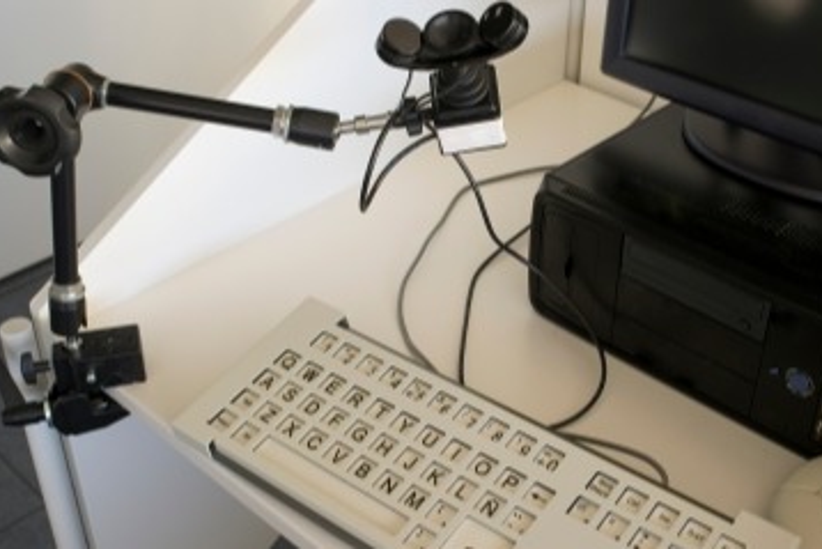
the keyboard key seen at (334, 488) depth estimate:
117cm.
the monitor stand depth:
132cm.
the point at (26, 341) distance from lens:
132cm.
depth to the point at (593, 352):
136cm.
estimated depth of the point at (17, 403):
131cm.
